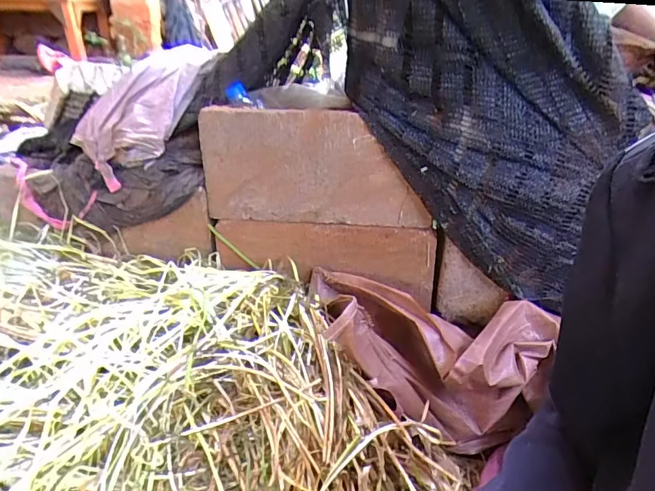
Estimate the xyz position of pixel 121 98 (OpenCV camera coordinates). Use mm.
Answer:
(-342, -246, 779)

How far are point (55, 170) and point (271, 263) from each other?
41.0cm

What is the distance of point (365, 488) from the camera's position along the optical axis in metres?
0.51

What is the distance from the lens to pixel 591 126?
2.053 ft

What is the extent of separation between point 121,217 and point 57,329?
21.8 centimetres

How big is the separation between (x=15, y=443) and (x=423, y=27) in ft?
2.43

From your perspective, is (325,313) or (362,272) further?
(362,272)

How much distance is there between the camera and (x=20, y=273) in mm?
738

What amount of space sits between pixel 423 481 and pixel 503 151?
1.599ft

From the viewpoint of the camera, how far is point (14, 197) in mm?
823

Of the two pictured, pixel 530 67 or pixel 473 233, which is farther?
pixel 473 233

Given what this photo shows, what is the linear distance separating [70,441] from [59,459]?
2.0 centimetres

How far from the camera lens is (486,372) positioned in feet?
2.15

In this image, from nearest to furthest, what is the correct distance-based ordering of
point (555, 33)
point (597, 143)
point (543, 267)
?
point (555, 33) < point (597, 143) < point (543, 267)

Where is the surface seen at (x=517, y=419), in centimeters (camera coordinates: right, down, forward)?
(31.9, 29.2, 74.3)

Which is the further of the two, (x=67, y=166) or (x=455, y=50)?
(x=67, y=166)

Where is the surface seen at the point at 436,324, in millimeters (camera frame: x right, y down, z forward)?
(170, 123, 698)

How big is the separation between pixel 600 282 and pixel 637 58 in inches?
23.65

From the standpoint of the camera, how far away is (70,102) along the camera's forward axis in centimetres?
83.7

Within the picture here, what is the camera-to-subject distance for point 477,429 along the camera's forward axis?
2.298ft

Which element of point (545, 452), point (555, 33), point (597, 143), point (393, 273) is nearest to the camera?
point (545, 452)

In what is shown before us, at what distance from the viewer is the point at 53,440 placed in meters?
0.51

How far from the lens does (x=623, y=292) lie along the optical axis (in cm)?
24.3
